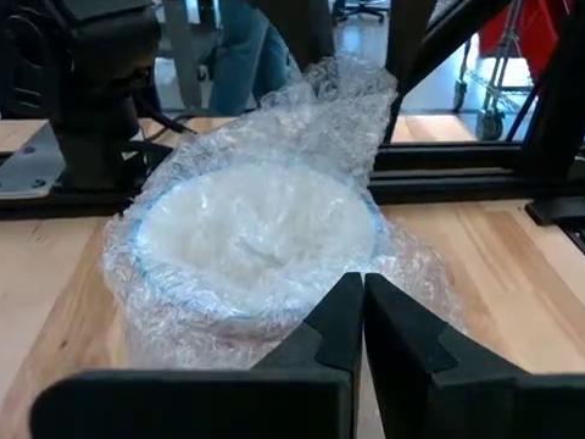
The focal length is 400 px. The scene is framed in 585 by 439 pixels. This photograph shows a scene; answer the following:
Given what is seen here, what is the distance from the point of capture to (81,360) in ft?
0.718

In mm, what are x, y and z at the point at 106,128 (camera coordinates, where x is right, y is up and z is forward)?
(-130, 64, 292)

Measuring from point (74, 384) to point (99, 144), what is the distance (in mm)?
289

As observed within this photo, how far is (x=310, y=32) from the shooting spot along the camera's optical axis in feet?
0.548

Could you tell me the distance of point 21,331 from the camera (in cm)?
23.6

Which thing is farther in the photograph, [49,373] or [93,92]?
[93,92]

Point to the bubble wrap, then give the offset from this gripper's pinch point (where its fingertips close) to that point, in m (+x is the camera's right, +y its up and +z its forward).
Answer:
(257, 244), offset (-0.032, 0.012, 0.028)

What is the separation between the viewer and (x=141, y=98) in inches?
11.82

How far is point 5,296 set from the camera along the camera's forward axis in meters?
0.257

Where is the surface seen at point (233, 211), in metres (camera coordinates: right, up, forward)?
(-0.020, 0.003, 0.140)

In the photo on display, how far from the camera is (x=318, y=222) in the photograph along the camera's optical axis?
0.139 meters

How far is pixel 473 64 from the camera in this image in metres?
2.305

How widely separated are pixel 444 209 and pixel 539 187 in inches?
3.42

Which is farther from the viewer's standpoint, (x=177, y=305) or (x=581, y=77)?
(x=581, y=77)

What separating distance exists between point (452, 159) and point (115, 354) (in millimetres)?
316

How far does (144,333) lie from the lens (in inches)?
4.66

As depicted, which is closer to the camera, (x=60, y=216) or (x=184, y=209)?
(x=184, y=209)

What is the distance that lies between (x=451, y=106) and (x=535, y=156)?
7.580 ft
